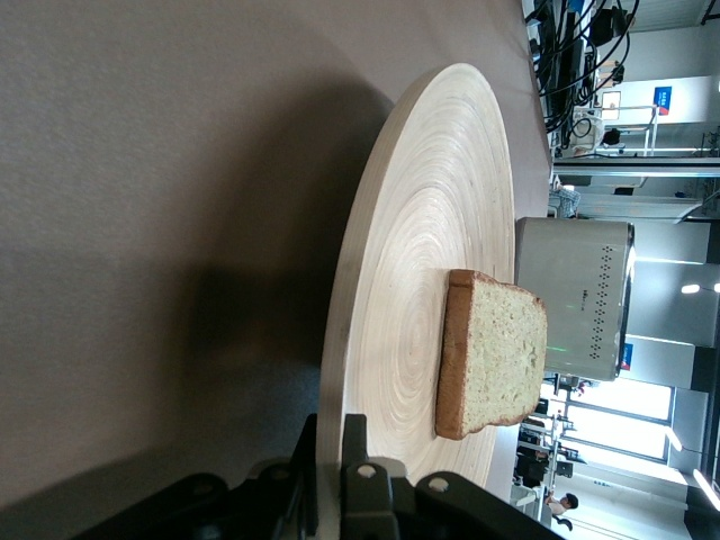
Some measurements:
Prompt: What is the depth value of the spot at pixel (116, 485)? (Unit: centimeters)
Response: 12.8 centimeters

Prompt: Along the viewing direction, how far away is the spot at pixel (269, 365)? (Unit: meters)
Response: 0.186 meters

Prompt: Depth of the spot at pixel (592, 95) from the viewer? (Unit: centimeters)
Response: 110.7 centimeters

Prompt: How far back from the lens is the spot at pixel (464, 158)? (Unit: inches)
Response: 10.5 inches

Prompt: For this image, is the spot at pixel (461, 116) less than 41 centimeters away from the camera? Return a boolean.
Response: true

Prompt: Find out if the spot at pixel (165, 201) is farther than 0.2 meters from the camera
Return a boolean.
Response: false

